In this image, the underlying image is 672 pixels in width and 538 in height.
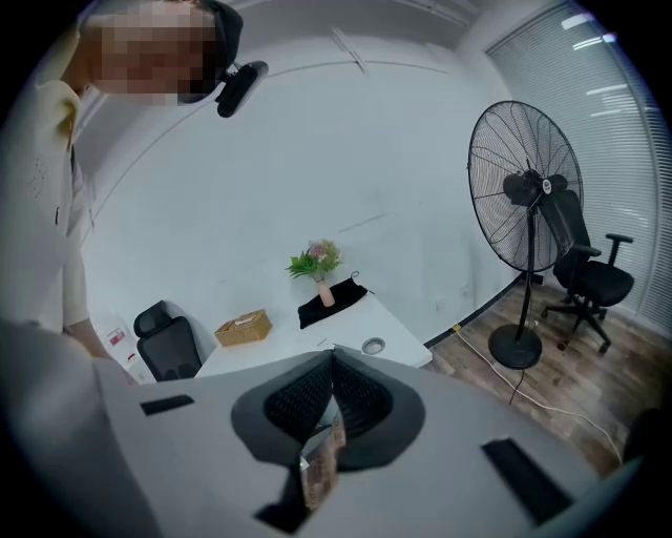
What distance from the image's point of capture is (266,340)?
633mm

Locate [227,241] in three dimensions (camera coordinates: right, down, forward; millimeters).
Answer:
(-557, -156, 719)

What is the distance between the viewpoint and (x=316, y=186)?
0.728 metres

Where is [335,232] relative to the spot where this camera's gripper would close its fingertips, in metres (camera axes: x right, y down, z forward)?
(0.007, -0.249, 0.685)

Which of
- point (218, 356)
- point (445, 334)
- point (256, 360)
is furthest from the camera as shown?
point (445, 334)

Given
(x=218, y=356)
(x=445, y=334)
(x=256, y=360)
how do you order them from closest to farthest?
(x=256, y=360), (x=218, y=356), (x=445, y=334)

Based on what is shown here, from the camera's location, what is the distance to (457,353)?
0.920 m

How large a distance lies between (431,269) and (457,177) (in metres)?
0.654

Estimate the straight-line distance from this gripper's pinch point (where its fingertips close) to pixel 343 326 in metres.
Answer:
0.474

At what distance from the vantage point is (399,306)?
0.936m

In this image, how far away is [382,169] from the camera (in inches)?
29.46

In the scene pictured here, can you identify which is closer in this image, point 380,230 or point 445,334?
point 380,230

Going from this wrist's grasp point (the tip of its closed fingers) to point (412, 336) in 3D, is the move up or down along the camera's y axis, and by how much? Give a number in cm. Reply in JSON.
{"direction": "down", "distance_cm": 12.3}

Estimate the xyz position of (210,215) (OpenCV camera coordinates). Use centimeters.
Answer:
(-64.8, -28.8, 67.5)

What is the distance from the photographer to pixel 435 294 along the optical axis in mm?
963

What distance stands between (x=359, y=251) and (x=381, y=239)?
14.1 centimetres

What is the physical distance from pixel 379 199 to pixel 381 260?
0.330 m

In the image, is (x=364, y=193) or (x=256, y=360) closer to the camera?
(x=256, y=360)

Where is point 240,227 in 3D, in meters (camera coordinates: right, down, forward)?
(-0.476, -0.221, 0.717)

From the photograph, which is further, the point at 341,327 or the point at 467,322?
the point at 467,322

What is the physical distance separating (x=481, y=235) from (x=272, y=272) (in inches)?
57.19

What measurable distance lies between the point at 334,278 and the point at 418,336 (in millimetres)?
762

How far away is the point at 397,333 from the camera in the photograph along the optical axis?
42.0 cm

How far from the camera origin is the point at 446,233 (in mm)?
879

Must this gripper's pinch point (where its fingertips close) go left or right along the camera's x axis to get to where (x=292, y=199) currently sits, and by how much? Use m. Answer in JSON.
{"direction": "left", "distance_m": 0.204}

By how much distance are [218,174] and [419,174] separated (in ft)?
3.606

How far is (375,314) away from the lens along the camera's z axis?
0.551m
